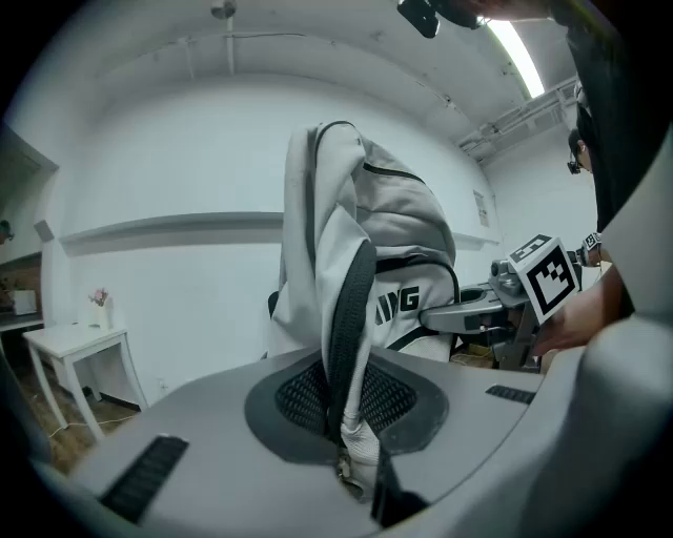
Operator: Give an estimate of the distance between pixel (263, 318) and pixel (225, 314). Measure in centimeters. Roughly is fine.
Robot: About 24 centimeters apart.
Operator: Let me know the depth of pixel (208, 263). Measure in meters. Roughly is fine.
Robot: 0.83 meters from the camera.
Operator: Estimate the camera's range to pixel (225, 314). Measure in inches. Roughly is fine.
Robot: That's 33 inches.
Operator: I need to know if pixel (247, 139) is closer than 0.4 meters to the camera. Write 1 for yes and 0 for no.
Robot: 0
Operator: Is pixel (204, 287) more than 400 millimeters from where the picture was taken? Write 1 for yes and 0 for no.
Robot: 1
